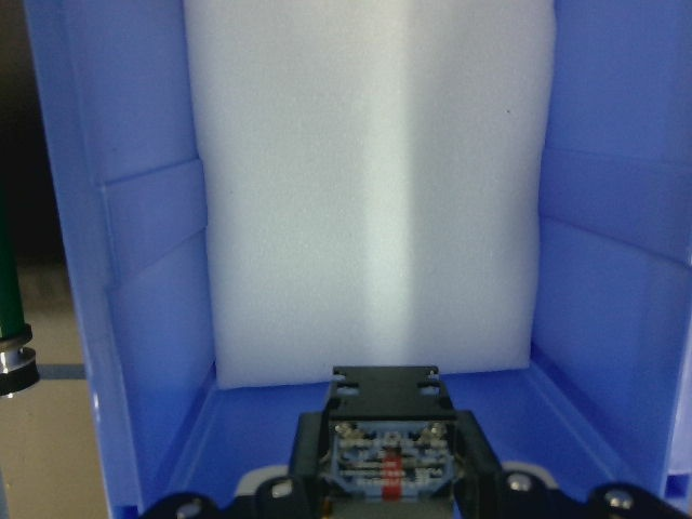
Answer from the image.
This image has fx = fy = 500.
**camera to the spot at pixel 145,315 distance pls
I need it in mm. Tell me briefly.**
183 mm.

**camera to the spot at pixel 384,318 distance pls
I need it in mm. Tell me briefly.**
285 mm.

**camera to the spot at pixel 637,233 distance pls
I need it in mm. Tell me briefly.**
194 mm.

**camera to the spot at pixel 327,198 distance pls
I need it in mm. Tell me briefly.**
267 mm.

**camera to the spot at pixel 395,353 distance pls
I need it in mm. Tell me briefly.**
290 mm.

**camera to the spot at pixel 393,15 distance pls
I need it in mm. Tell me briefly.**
246 mm.

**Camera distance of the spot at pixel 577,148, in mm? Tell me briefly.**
Roughly 235 mm from the viewpoint.

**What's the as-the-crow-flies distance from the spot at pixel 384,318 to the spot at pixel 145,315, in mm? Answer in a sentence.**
I get 139 mm.

